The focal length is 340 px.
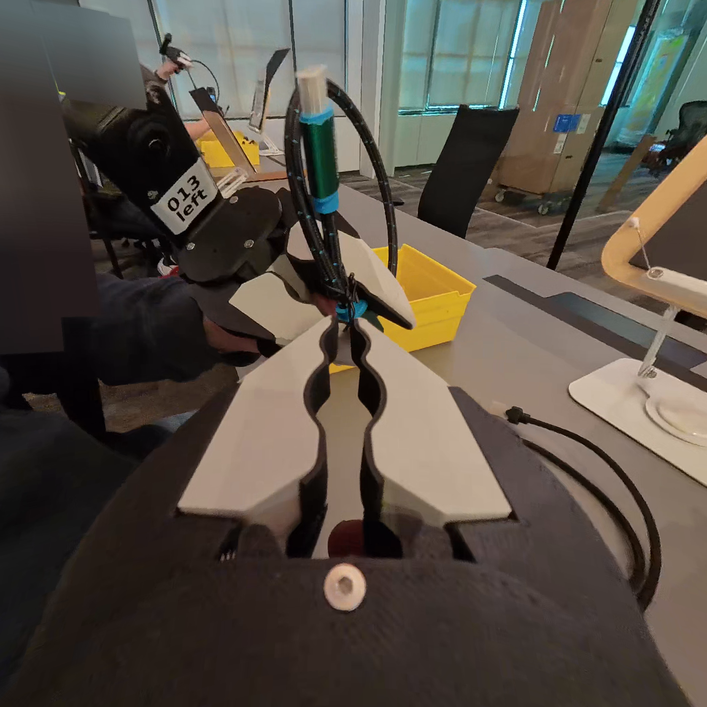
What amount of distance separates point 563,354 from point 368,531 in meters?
0.436

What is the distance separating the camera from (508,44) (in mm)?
5047

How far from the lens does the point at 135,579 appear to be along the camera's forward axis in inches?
2.06

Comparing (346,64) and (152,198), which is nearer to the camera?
(152,198)

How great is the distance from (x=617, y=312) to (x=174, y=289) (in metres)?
0.761

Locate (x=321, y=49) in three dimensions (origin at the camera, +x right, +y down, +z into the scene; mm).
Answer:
(-422, -3845, 4322)

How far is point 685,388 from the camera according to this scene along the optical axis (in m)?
0.492

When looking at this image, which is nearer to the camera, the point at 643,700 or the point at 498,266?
the point at 643,700

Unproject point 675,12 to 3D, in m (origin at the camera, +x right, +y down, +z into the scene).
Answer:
(3.667, -3.886, 4.030)

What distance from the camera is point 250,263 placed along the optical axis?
194mm

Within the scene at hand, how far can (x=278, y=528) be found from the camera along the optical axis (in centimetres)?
7.0

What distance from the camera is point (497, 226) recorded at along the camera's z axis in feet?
10.946

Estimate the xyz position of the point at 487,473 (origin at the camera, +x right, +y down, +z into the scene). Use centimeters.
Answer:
(2.8, 2.5, 7.2)

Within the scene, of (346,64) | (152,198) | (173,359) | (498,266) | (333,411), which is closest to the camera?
(152,198)

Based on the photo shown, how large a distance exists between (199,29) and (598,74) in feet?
13.241

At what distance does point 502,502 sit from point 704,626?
0.374 m

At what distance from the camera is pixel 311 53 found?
428.9 cm

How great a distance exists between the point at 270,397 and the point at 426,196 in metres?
1.658

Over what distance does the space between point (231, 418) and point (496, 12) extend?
694.5cm

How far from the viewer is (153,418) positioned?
1.326 metres

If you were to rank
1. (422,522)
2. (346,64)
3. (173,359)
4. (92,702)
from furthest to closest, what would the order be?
(346,64), (173,359), (422,522), (92,702)

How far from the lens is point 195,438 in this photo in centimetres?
7.7

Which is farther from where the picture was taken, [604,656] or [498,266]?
[498,266]
